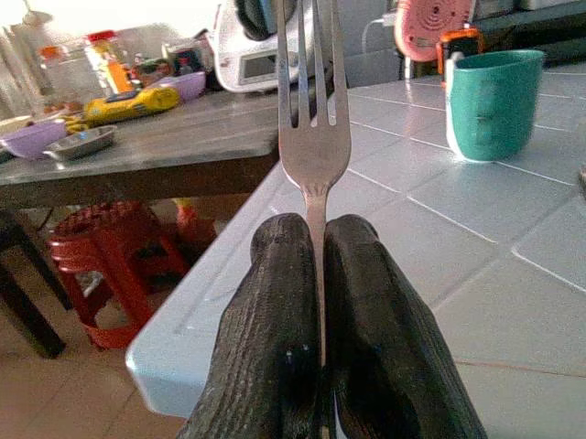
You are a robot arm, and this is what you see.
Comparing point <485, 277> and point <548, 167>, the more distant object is point <548, 167>.
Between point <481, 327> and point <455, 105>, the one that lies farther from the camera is point <455, 105>.
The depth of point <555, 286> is 20.8 cm.
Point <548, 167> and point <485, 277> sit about 16.6 cm from each other.
